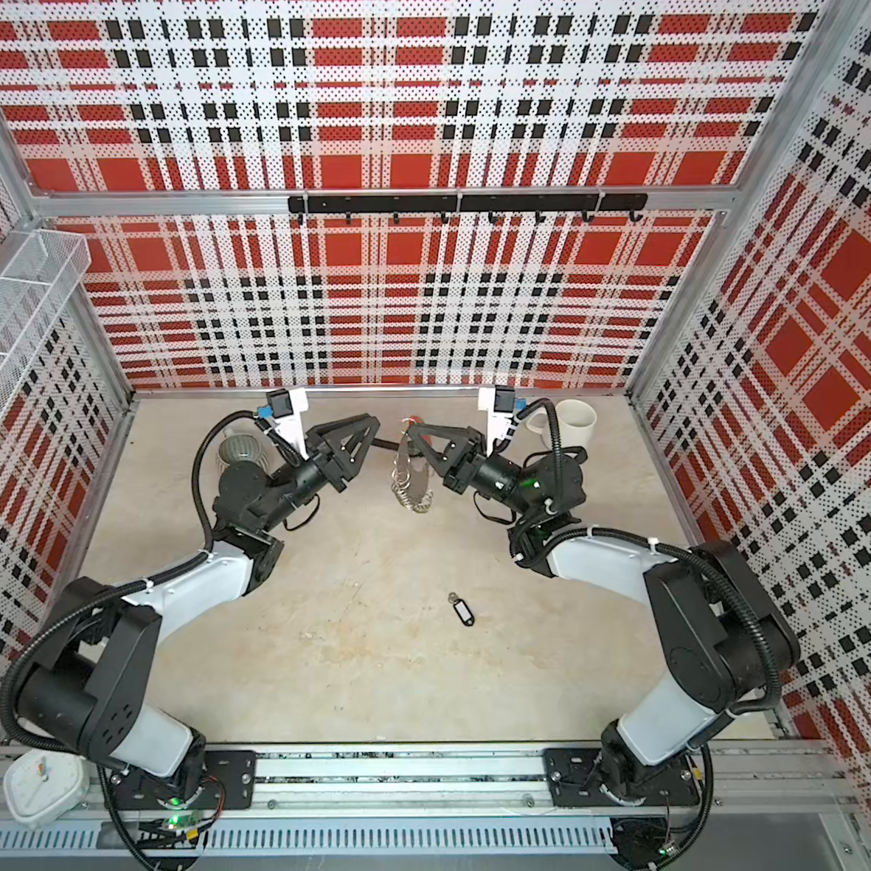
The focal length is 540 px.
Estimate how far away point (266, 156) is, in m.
0.883
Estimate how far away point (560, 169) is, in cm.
90.4
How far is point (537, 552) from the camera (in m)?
0.696
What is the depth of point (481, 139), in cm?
86.4
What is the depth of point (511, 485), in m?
0.725
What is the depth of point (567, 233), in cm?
99.7
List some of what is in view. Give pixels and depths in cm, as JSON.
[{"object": "black key fob", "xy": [459, 605], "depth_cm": 90.8}, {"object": "white wire mesh basket", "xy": [2, 332], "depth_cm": 80.3}]
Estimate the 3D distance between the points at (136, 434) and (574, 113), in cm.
102.6
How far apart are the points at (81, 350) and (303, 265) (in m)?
0.498
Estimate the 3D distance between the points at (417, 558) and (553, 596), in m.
0.238
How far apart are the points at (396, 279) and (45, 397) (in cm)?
70.2
